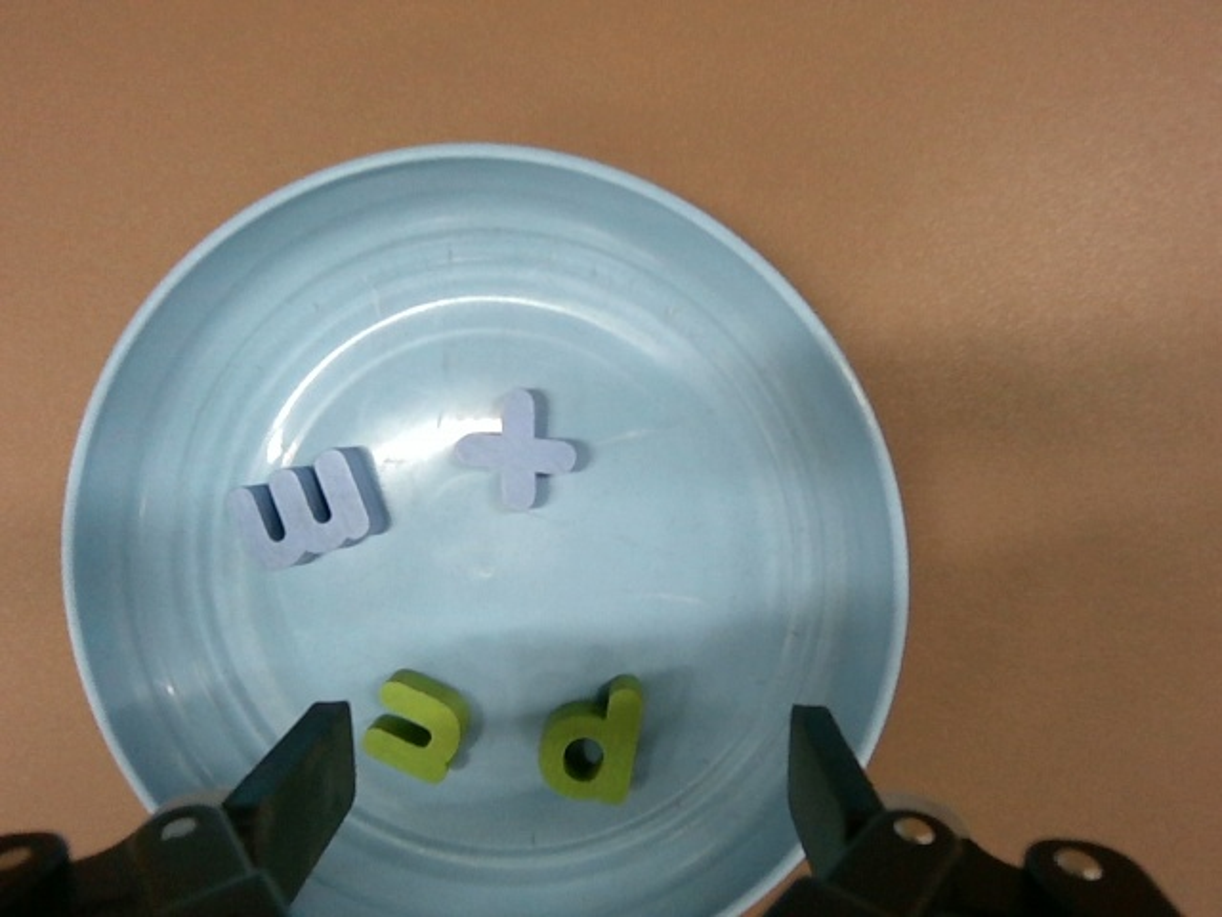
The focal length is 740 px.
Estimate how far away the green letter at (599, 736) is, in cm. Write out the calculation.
Real span ~ 2.4 cm
Edge pixels: (545, 726), (637, 743)
Span in the image = sqrt((637 - 545)**2 + (743 - 726)**2) = 94 px
Depth = focal length * real span / span in the image = 740 * 2.4 / 94 = 18.9 cm
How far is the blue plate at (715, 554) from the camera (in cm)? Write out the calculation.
Real span ~ 19.5 cm
Edge pixels: (65, 531), (902, 531)
Span in the image = 902 - 65 = 837 px
Depth = focal length * real span / span in the image = 740 * 19.5 / 837 = 17.2 cm
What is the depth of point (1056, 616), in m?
0.189
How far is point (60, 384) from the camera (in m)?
0.202
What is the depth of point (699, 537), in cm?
18.7
